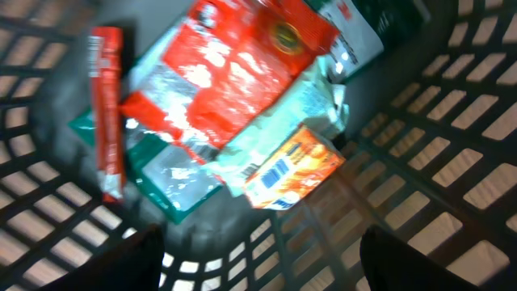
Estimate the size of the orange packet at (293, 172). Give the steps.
True span ≈ 7.8 cm
Edges: (258, 208), (325, 141)
Span in pixels = √((325 − 258)² + (208 − 141)²) = 95 px
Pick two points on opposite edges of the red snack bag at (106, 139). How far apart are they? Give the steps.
True span ≈ 15.7 cm
Edges: (105, 26), (108, 201)
Span in pixels = √((108 − 105)² + (201 − 26)²) = 175 px
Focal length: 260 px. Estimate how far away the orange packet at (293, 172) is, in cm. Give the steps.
Distance from the camera = focal length × true span / span in pixels = 260 × 7.8 / 95 = 21.3 cm
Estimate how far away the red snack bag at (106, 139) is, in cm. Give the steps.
Distance from the camera = focal length × true span / span in pixels = 260 × 15.7 / 175 = 23.3 cm
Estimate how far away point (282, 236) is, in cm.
23.1
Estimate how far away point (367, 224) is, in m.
0.174
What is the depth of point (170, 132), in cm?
22.4
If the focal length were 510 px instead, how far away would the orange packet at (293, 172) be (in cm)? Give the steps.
Distance from the camera = focal length × true span / span in pixels = 510 × 7.8 / 95 = 41.9 cm
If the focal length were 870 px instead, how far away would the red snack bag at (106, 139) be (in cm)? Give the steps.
Distance from the camera = focal length × true span / span in pixels = 870 × 15.7 / 175 = 78.1 cm
